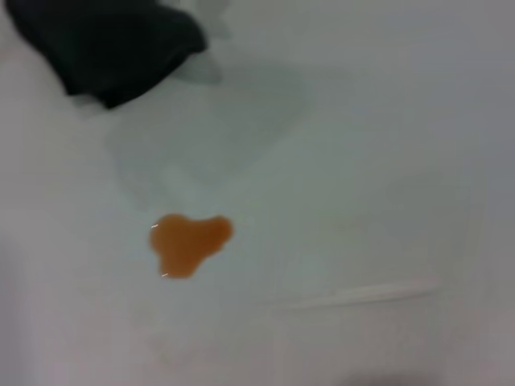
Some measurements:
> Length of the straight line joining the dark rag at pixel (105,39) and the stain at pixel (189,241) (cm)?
12.9 centimetres.
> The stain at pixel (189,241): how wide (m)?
0.039 metres.
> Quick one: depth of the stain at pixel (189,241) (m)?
0.266 metres.
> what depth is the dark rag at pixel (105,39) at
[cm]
28.8 centimetres.
